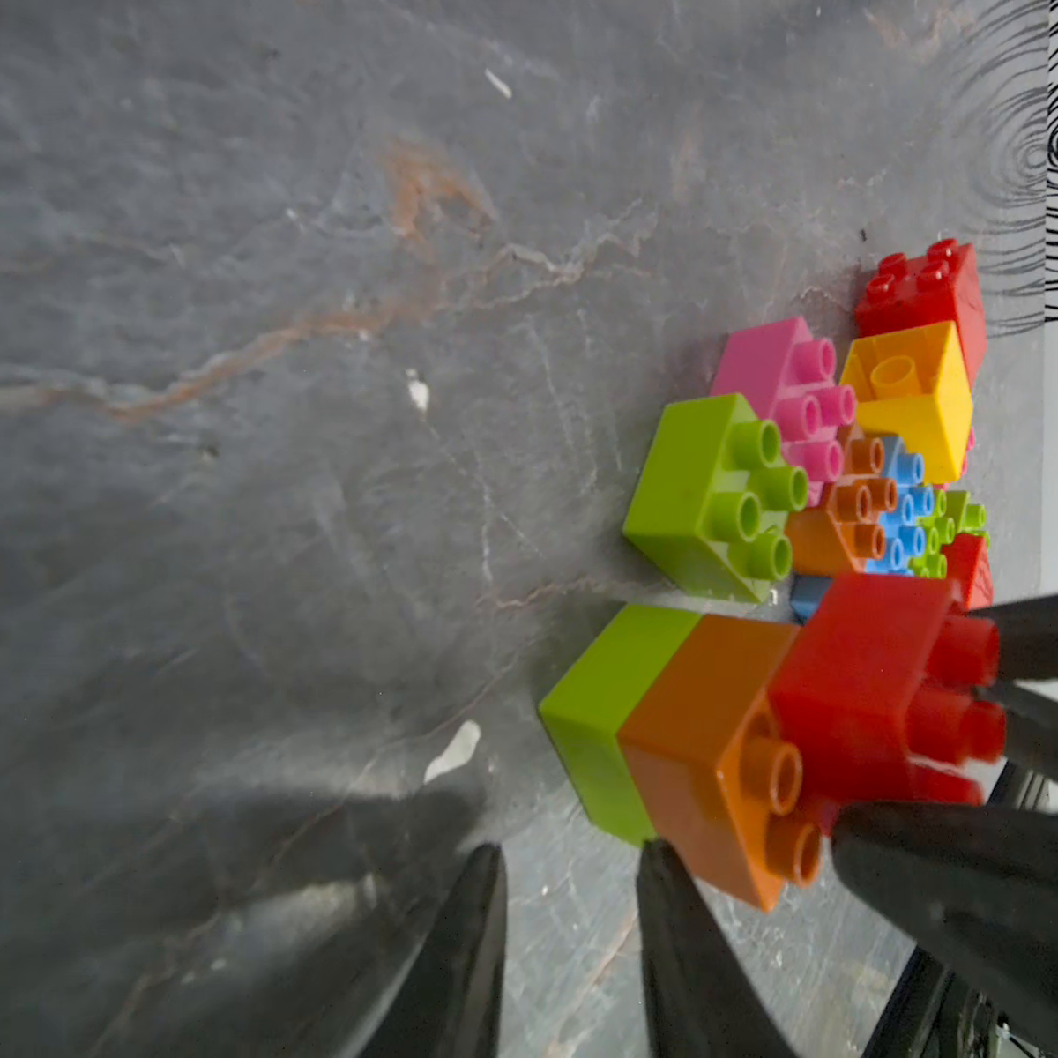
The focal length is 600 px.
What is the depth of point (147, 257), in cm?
6.7
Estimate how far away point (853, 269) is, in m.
0.216
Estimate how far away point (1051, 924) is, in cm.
6.8
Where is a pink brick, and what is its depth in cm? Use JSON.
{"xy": [777, 361], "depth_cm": 13.8}
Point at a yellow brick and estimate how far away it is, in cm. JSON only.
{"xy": [912, 398], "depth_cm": 18.7}
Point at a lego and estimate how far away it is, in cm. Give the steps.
Pixel: (718, 494)
Endpoints: (691, 592), (753, 412)
Apparent size = √((753 - 691)² + (592 - 412)²) = 190 px
Actual size ≈ 3.8 cm
Depth = focal length × actual size / apparent size = 600 × 3.8 / 190 = 12.0 cm
